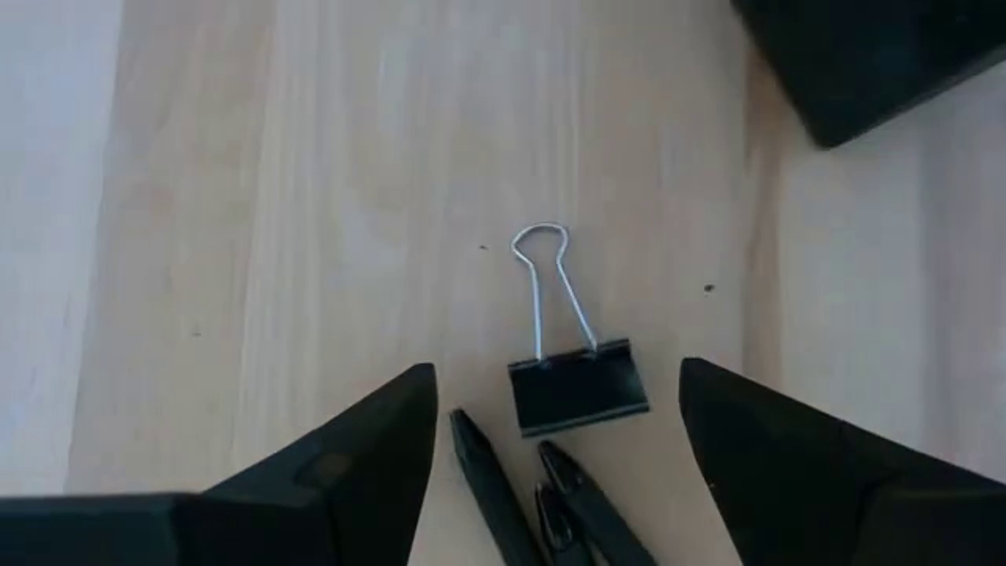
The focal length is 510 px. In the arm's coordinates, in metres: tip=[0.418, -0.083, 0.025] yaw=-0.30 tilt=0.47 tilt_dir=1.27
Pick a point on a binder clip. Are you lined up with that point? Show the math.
Binder clip: at (576, 381)
Where the gripper would land: (545, 370)
Offset right in the picture: about 0.008 m
Offset up in the picture: about -0.003 m
Picture right, in the arm's axes = (cos(yaw), sin(yaw)) = (cos(-0.30), sin(-0.30)) = (0.955, -0.296)
Picture up, in the arm's axes = (-sin(yaw), cos(yaw)) = (0.296, 0.955)
Move = offset right * picture right + offset up * picture up = 0.008 * (0.955, -0.296) + (-0.003) * (0.296, 0.955) = (0.007, -0.005) m
New position = tip + move = (0.418, -0.083) + (0.007, -0.005) = (0.425, -0.088) m
Length of the move = sqrt(0.007^2 + (-0.005)^2) = 0.009 m
Lined up (within 0.02 m)? 0.009 < 0.02, so yes
